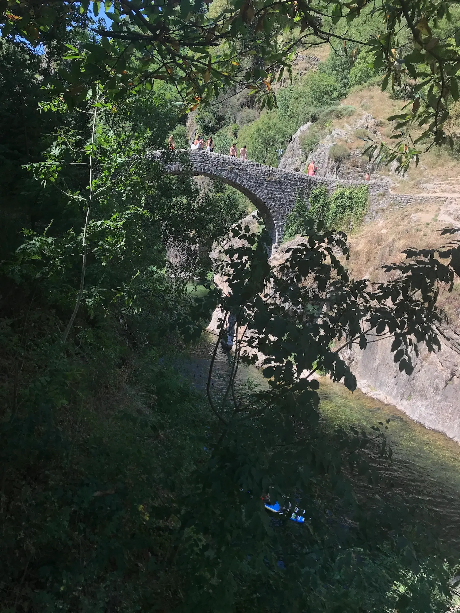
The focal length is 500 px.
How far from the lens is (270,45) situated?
2.56 meters

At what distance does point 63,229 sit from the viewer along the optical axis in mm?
4332

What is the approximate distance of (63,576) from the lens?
2229 mm

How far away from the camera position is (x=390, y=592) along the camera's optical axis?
258 centimetres

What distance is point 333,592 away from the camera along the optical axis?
7.82ft

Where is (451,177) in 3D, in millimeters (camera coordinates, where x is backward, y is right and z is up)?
(-17812, 7841, 4581)

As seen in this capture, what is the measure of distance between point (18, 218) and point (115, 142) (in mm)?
1257

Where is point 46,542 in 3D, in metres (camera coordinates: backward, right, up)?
(-2.45, -0.89, -1.15)

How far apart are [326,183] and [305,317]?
1772 cm

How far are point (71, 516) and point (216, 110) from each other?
32830mm

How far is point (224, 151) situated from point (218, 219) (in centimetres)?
2253

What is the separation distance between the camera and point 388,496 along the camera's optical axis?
18.9 ft

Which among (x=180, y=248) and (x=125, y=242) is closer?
(x=125, y=242)

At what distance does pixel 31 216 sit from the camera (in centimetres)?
454

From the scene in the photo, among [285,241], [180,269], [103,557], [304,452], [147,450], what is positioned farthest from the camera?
[285,241]

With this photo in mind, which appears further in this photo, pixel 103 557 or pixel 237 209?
pixel 237 209

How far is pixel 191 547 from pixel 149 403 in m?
3.48

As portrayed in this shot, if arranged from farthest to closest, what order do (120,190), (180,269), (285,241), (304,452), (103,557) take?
(285,241) → (180,269) → (120,190) → (103,557) → (304,452)

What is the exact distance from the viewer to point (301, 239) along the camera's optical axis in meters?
16.5

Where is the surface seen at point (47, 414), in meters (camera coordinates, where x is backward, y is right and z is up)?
(-2.66, -0.97, -0.57)

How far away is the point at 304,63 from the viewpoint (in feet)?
108

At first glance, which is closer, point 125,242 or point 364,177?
point 125,242

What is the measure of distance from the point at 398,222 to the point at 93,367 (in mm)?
13446
